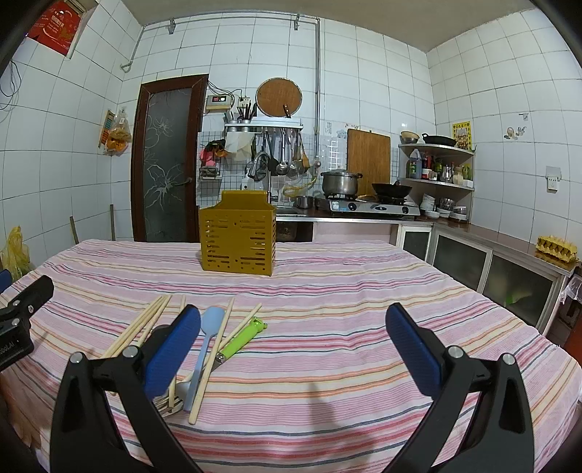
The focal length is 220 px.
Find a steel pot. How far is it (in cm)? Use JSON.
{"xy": [338, 181], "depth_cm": 140.0}
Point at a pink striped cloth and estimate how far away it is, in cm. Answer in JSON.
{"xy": [322, 394], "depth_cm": 16.7}
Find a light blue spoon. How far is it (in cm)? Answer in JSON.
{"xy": [213, 316], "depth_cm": 27.7}
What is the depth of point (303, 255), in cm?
55.0
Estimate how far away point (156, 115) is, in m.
1.43
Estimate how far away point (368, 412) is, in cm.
14.0
